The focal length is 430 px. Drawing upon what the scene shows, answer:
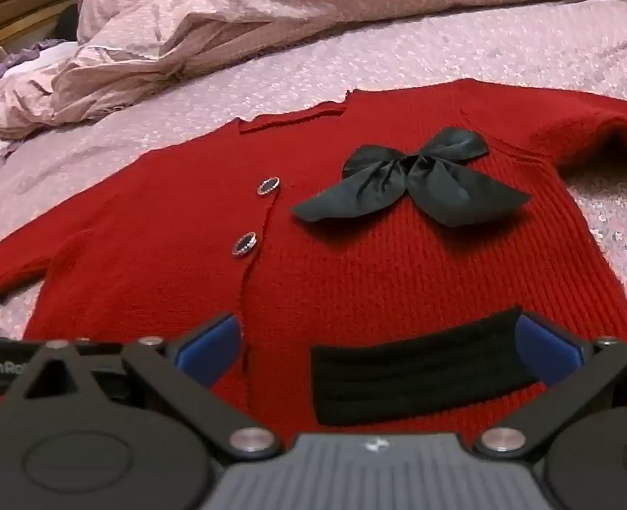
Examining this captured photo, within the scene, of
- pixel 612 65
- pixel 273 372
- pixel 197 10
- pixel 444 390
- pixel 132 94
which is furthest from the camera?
pixel 132 94

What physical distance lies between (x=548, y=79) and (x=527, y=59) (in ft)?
0.260

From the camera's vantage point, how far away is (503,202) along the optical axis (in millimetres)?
252

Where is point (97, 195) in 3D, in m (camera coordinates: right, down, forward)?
(-0.250, -0.061, 0.447)

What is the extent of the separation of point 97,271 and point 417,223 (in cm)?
26.4

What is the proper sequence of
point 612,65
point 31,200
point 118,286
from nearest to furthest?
point 118,286 < point 612,65 < point 31,200

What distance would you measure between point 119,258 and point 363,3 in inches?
24.59

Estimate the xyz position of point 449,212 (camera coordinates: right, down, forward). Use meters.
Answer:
(0.086, -0.027, 0.264)

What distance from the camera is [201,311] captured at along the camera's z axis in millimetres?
274

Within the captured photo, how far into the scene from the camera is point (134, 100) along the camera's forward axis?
77.5cm

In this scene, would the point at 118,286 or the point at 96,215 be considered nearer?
the point at 118,286

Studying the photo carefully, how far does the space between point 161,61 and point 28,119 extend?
1.452ft

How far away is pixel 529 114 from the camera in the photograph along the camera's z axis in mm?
314

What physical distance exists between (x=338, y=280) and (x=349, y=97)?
27.3 centimetres

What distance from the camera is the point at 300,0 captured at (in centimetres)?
69.3

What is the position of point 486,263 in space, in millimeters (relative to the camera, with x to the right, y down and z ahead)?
(99, 6, 234)

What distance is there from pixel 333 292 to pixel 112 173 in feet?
1.326

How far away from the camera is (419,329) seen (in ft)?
0.732

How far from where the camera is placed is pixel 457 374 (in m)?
0.200

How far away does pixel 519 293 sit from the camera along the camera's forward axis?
214mm

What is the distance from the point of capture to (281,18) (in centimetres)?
70.3

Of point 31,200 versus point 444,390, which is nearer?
point 444,390

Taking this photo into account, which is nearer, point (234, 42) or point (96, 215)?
point (96, 215)
